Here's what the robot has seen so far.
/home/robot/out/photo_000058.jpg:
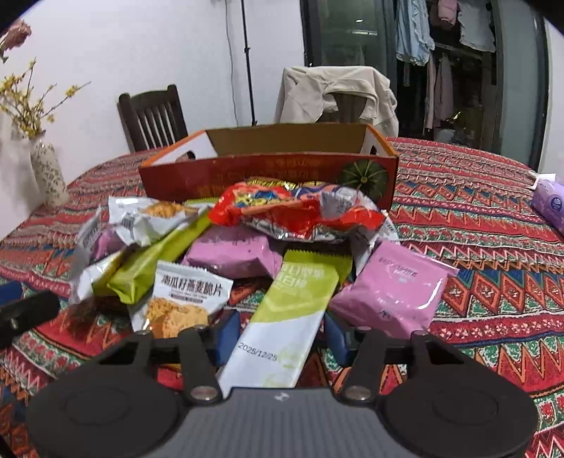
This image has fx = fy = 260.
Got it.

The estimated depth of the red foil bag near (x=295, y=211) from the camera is 0.219 m.
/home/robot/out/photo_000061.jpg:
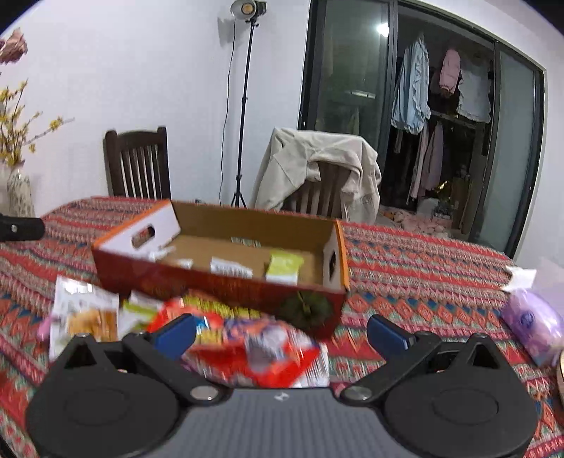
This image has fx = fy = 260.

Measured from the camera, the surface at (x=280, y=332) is 0.220 m away.
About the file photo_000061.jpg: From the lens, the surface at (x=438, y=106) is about 2.233 m away.
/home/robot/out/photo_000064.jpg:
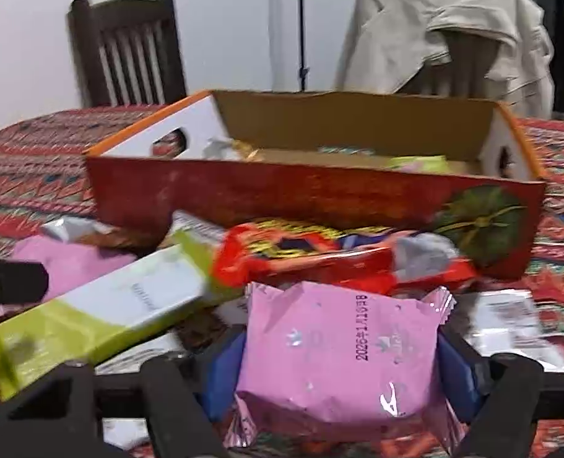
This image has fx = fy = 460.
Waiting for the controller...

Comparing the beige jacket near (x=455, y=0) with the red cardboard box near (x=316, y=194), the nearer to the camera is the red cardboard box.
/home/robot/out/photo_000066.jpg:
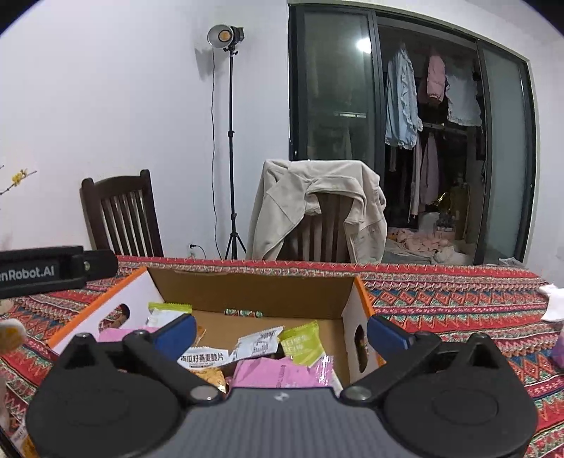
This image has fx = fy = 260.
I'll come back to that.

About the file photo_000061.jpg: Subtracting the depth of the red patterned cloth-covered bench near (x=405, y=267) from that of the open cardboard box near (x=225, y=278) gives -0.201 m.
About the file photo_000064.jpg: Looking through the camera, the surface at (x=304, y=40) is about 1.790 m away.
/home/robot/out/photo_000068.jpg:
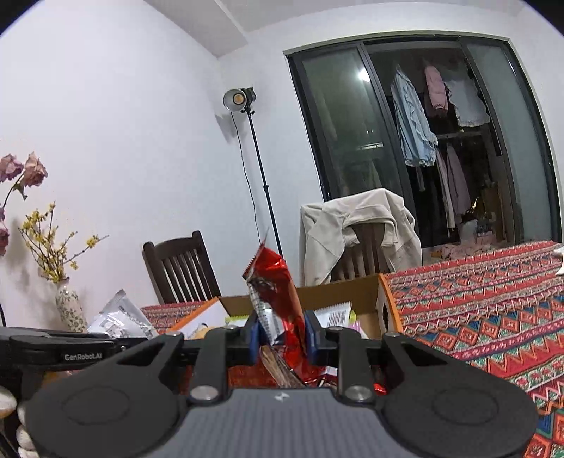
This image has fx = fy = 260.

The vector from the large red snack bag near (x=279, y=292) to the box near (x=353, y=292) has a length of 0.365 m.
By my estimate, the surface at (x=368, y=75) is 1.691 m from the camera.
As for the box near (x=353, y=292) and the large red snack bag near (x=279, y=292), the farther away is the box.
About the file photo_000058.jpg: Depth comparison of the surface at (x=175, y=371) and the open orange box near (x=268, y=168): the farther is the open orange box near (x=268, y=168).
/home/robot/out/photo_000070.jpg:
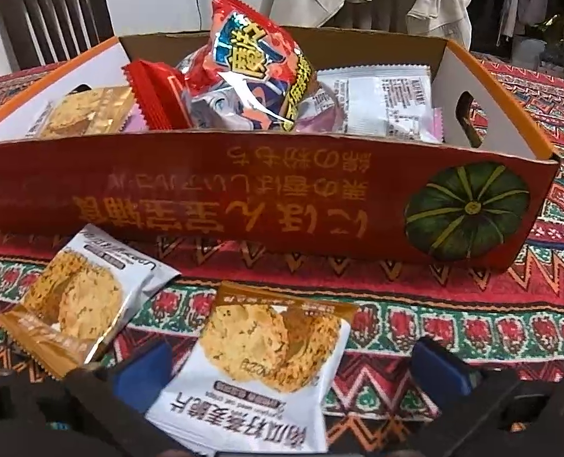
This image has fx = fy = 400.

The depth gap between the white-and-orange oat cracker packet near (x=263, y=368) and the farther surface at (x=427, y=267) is 0.050 m.
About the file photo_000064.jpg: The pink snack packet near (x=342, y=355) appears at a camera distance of 0.125 m.
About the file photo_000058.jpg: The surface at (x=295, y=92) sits 1.021 m from the camera.
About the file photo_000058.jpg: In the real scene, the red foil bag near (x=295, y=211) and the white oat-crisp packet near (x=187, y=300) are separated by 0.113 m, point to point.
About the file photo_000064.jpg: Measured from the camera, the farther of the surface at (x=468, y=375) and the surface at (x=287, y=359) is the surface at (x=287, y=359).
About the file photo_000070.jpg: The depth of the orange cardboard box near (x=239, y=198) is 0.178 m.
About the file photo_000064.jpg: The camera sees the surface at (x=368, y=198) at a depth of 0.274 m.
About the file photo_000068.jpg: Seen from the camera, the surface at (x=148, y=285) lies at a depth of 0.945 m.
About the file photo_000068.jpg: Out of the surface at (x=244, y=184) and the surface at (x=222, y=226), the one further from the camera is the surface at (x=244, y=184).
